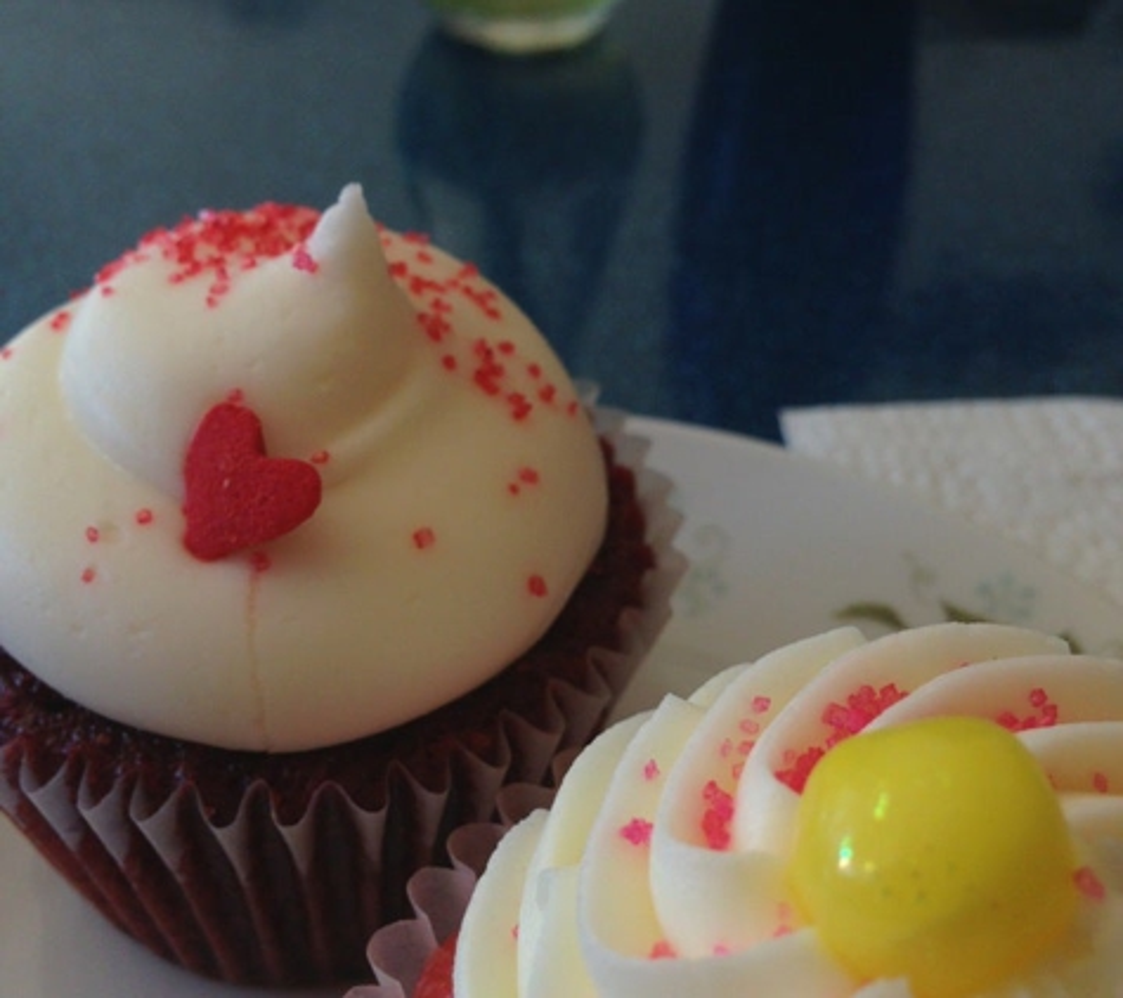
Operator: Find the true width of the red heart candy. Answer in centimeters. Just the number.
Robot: 1.3
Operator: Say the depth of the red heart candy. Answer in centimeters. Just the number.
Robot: 18.8
